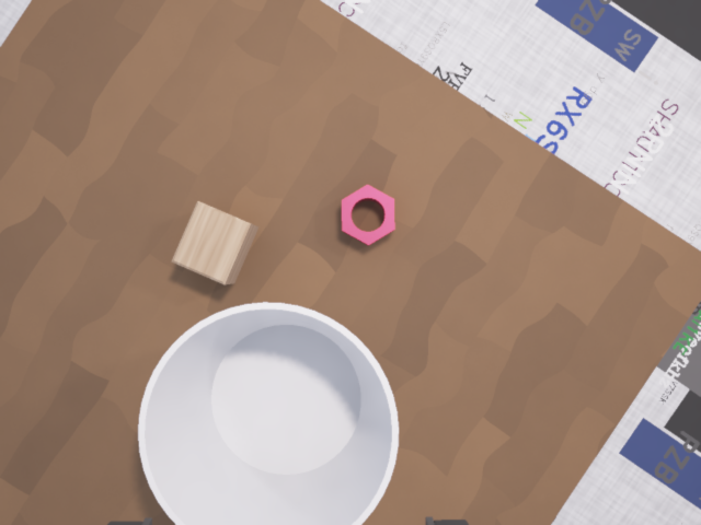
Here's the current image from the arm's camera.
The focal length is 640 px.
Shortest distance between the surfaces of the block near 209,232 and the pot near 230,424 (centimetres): 2.0
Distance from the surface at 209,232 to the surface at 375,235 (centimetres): 7.9
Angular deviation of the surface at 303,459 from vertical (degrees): 90
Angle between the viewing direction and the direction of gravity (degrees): 1
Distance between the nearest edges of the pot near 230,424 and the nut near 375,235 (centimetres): 4.5
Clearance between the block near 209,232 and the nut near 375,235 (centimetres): 4.3
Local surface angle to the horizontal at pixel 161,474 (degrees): 81
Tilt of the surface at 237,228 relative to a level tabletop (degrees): 1
